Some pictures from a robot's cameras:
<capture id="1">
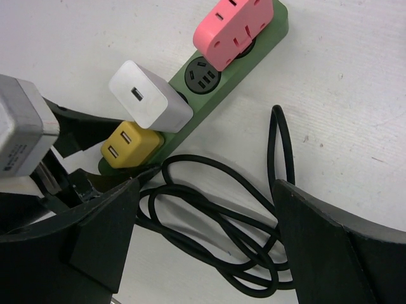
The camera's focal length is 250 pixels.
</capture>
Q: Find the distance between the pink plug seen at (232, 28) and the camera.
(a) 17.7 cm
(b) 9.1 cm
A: (a) 17.7 cm
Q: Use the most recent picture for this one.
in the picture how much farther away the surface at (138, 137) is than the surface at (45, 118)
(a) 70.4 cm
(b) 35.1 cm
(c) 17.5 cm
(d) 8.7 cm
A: (d) 8.7 cm
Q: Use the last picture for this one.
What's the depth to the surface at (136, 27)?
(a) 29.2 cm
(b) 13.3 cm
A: (a) 29.2 cm
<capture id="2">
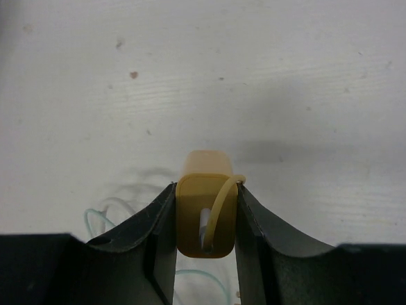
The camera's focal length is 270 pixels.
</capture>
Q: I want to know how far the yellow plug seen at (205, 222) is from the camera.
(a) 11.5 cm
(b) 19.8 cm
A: (a) 11.5 cm
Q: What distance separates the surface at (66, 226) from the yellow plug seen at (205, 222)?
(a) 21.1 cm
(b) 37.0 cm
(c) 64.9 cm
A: (a) 21.1 cm
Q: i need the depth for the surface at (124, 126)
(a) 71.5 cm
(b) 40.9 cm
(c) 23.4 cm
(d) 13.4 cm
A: (c) 23.4 cm
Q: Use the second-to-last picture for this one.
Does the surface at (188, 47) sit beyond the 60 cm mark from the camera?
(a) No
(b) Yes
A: (a) No
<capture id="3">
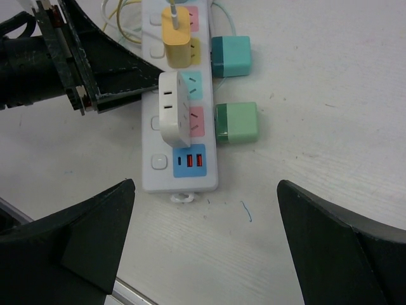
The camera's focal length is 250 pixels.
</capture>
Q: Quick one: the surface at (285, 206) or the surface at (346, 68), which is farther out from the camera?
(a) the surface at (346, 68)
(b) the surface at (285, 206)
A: (a) the surface at (346, 68)
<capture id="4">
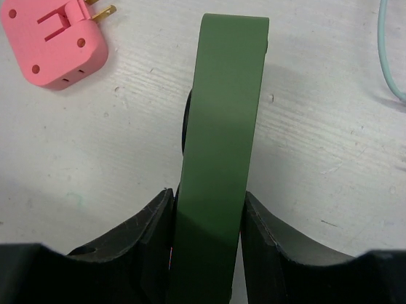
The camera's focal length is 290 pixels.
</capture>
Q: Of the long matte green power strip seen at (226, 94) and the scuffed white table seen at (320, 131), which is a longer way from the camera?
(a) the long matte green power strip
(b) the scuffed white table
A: (b) the scuffed white table
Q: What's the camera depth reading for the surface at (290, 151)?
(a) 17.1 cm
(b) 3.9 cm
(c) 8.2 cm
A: (a) 17.1 cm
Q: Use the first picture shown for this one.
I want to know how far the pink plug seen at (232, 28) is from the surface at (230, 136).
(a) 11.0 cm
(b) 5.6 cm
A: (a) 11.0 cm
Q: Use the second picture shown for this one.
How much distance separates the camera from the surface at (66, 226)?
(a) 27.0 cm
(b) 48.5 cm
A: (a) 27.0 cm
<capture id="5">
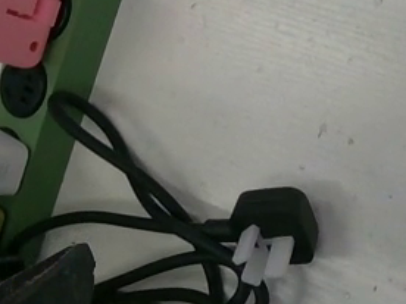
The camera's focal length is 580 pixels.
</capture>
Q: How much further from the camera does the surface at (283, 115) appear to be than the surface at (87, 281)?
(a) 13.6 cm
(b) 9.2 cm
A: (a) 13.6 cm
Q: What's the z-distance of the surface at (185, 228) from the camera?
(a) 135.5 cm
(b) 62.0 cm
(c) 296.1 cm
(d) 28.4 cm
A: (d) 28.4 cm
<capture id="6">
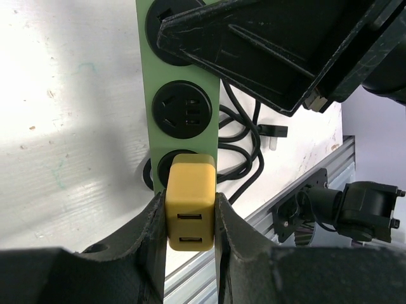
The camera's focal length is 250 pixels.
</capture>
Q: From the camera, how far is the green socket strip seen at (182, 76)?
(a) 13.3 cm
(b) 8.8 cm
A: (a) 13.3 cm
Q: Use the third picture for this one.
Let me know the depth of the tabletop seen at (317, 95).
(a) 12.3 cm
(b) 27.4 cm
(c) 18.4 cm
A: (b) 27.4 cm
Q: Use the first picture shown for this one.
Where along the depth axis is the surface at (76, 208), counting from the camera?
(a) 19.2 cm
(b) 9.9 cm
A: (b) 9.9 cm
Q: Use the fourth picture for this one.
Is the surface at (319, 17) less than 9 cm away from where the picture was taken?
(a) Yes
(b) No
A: (b) No
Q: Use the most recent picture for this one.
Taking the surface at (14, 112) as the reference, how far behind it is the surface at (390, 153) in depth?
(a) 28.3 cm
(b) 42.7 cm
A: (b) 42.7 cm
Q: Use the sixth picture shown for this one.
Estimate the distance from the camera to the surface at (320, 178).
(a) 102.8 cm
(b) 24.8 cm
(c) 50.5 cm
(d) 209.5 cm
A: (c) 50.5 cm
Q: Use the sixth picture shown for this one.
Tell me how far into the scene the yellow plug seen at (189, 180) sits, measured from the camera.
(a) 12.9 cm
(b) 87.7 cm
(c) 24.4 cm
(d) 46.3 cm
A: (a) 12.9 cm
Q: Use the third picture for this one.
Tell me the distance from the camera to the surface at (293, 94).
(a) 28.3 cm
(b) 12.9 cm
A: (a) 28.3 cm
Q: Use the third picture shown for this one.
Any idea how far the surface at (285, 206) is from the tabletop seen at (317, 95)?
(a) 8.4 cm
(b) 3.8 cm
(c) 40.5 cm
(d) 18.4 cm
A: (d) 18.4 cm
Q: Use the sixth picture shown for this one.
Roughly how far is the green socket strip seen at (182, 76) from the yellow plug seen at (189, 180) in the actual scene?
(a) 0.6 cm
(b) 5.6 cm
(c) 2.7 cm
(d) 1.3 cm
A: (b) 5.6 cm
